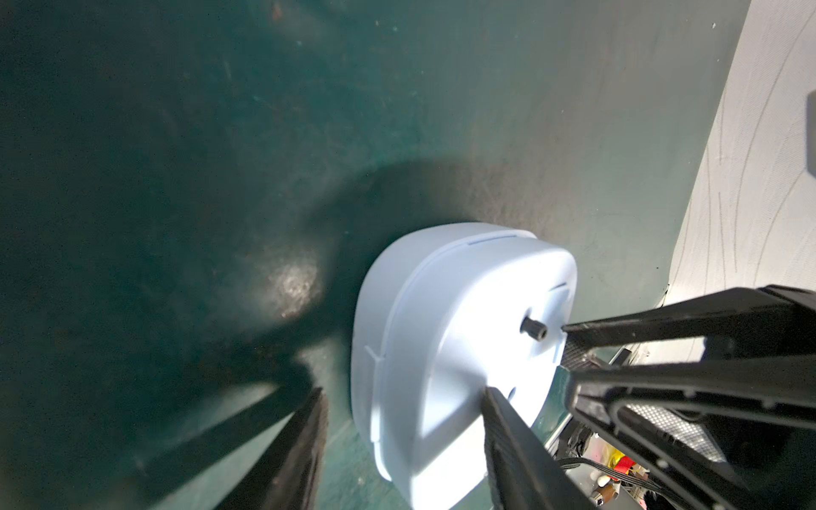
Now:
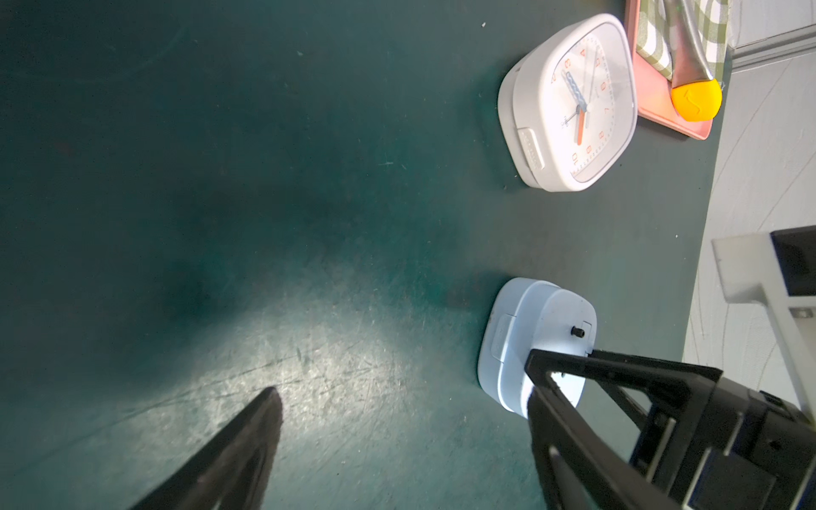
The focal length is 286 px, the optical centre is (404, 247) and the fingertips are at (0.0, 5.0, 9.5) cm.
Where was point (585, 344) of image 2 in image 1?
[553, 341]
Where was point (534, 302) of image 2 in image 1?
[419, 318]
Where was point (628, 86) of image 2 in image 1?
out of view
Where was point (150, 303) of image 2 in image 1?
out of view
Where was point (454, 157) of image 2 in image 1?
out of view
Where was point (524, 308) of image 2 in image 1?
[396, 336]
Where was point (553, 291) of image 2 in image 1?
[478, 275]
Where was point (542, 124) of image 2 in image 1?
out of view
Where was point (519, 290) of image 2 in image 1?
[395, 280]
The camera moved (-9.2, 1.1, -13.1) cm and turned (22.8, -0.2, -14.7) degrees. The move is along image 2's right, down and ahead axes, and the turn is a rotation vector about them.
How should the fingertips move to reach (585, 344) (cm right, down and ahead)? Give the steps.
Same point in image 1: (553, 341)
Lens distortion: small
Without the rotation = (553, 341) rotated by (-22.8, 0.2, 14.7) degrees = (544, 546)
Shift in y = 546 - 344 = 202 px
Pixels from centre = 546 - 247 = 299 px
Depth = (focal length * move down - pixels from centre * move ahead) / shift = (286 * 1.1 - 299 * (-13.1)) / 202 = (314.6 - (-3916.9)) / 202 = 4231.5 / 202 = 20.9 cm
Right of the camera: about 13.2 cm
Down from the camera: about 6.7 cm
From the fingertips = (right, down, depth) - fingertips = (13.2, 6.7, 20.9) - (0.0, 5.0, 9.5) = (13.2, 1.7, 11.4) cm
Would the fingertips close on that exact spot? no
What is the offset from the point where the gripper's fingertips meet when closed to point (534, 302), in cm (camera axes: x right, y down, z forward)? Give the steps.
Same point in image 1: (419, 318)
Lens distortion: small
Without the rotation = (419, 318) rotated by (-22.8, 0.2, 14.7) degrees = (384, 461)
Shift in y = 461 - 302 = 159 px
Pixels from centre = 461 - 247 = 214 px
Depth = (focal length * move down - pixels from centre * move ahead) / shift = (286 * 1.1 - 214 * (-13.1)) / 159 = (314.6 - (-2803.4)) / 159 = 3118 / 159 = 19.6 cm
Right of the camera: about 8.9 cm
Down from the camera: about 3.5 cm
From the fingertips = (right, down, depth) - fingertips = (8.9, 3.5, 19.6) - (0.0, 5.0, 9.5) = (8.9, -1.5, 10.1) cm
Would the fingertips close on that exact spot? no
